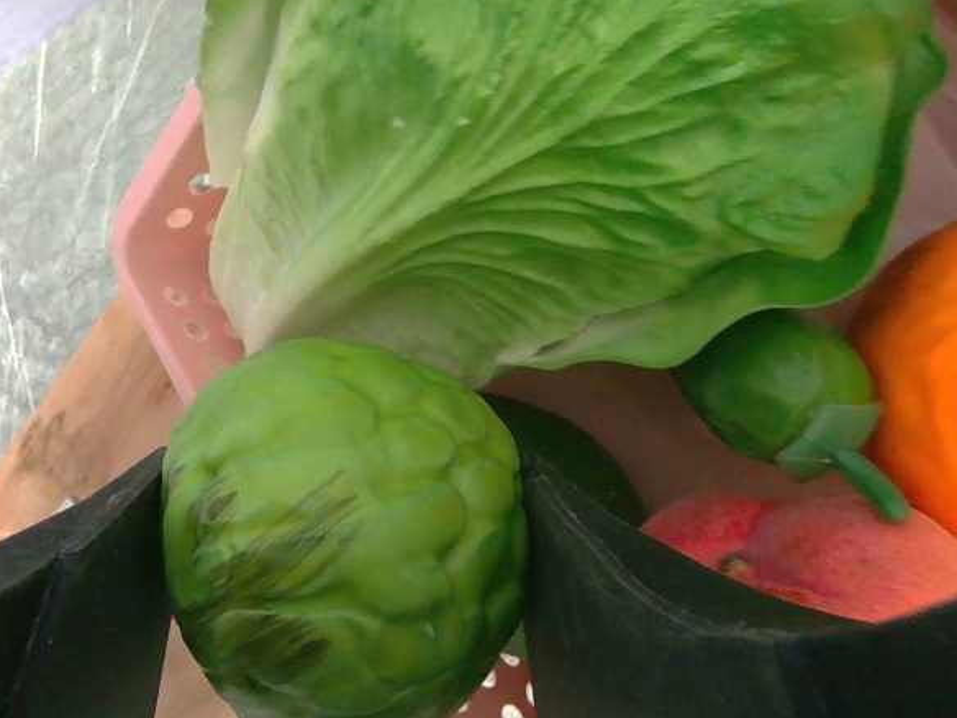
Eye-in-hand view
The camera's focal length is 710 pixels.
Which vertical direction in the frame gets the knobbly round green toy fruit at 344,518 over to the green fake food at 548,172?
up
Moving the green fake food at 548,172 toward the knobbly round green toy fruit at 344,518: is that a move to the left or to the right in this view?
left
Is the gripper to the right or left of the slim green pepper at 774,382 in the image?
left
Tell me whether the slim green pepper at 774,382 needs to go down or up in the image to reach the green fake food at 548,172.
up
